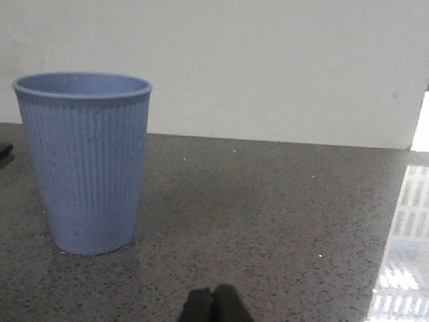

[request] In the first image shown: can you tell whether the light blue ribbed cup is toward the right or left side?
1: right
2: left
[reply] 2
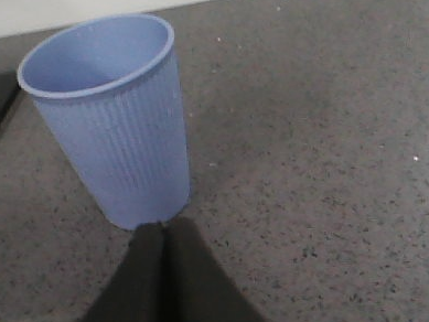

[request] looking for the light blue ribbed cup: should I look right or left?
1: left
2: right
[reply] 1
